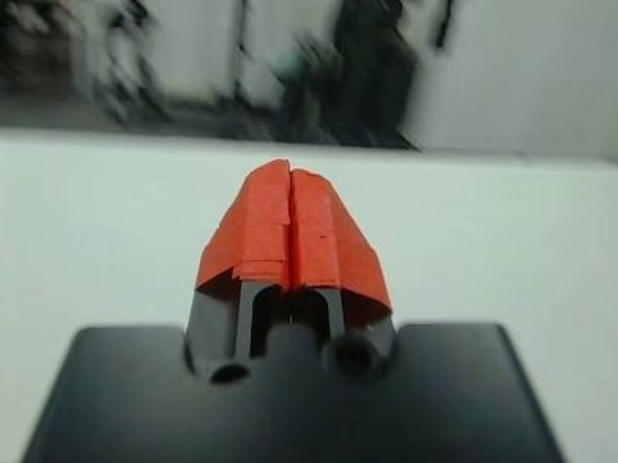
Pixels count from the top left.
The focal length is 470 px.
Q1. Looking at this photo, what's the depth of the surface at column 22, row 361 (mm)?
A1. 264

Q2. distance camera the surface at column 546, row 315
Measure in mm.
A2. 410

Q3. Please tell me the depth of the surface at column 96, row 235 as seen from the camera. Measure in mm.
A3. 393

